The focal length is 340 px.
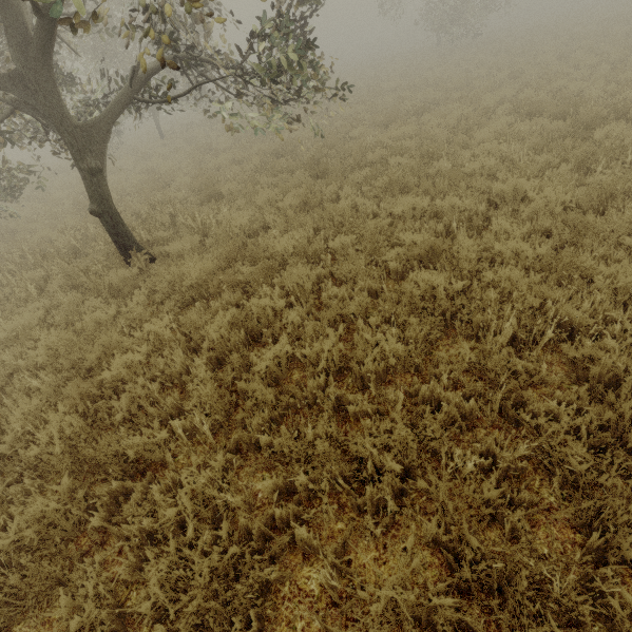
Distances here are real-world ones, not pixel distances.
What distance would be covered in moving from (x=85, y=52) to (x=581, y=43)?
22.9 meters

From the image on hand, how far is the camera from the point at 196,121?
24.2 meters

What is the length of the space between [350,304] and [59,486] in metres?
3.51

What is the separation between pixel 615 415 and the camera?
8.27ft

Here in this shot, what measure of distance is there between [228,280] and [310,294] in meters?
1.52

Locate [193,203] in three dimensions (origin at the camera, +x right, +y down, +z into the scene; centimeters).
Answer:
(-358, -331, 992)

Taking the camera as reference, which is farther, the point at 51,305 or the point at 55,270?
the point at 55,270

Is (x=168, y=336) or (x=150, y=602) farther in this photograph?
(x=168, y=336)

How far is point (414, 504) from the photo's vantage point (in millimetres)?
2821

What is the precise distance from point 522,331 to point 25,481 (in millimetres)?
5442

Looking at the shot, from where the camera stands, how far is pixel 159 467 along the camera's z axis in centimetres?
363

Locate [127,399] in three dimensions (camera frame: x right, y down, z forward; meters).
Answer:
(-2.13, 0.94, 3.83)

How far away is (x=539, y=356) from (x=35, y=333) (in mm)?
7040

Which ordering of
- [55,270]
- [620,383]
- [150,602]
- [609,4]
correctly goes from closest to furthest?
1. [150,602]
2. [620,383]
3. [55,270]
4. [609,4]

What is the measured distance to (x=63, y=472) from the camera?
137 inches

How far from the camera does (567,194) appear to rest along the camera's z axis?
16.1 ft

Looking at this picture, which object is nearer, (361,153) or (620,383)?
(620,383)

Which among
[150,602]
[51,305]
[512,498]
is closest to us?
[150,602]

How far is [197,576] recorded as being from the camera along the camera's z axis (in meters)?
2.28

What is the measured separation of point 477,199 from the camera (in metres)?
6.11

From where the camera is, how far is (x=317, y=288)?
17.1ft

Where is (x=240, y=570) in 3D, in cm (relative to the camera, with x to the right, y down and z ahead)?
(-58, 195, 259)

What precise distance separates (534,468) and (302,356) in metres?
2.60
